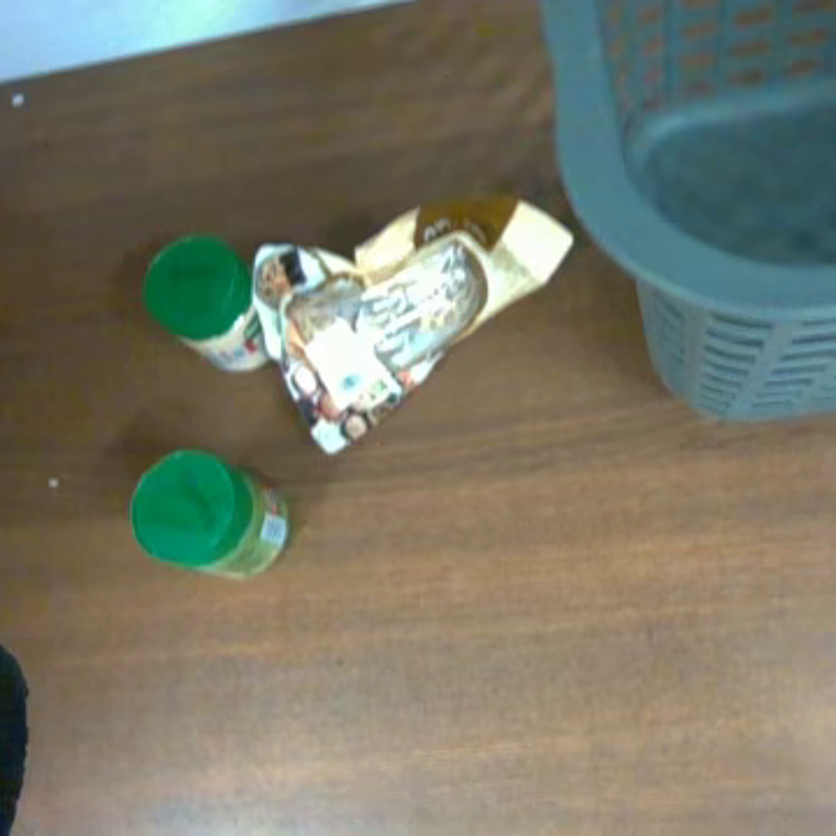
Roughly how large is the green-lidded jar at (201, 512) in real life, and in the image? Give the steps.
True size ≈ 9.7 cm
Opposite edges: (135, 490), (285, 540)
Size in pixels = √((285 - 135)² + (540 - 490)²) = 158 px
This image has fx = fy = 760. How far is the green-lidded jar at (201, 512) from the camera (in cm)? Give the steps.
Distance = focal length × true size / size in pixels = 760 × 9.7 / 158 = 46.7 cm
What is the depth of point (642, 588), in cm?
46.3
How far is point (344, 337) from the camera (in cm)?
50.0
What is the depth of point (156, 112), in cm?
64.5
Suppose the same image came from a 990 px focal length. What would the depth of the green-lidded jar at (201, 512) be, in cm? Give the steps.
Distance = focal length × true size / size in pixels = 990 × 9.7 / 158 = 60.8 cm
